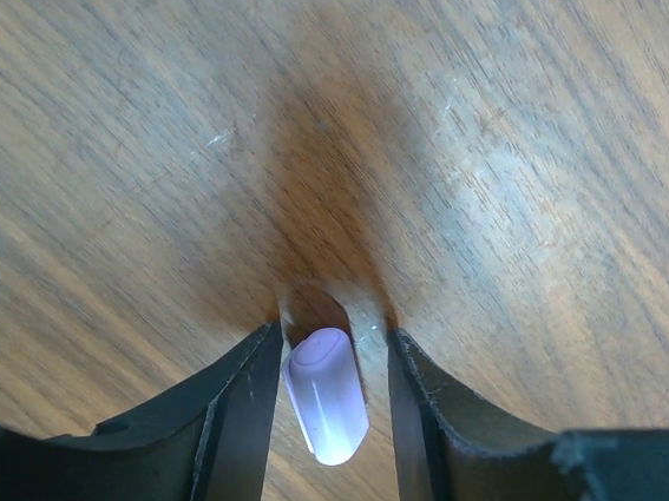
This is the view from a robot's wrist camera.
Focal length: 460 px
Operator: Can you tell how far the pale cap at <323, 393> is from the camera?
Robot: It's 13.4 cm away.
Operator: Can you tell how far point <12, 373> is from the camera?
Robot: It's 15.8 cm away.
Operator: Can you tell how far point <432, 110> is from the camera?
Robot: It's 12.1 cm away.
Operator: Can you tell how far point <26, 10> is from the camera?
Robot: It's 11.3 cm away.
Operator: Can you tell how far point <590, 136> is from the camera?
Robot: It's 12.2 cm away.
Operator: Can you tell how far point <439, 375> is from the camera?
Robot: It's 9.8 cm away.
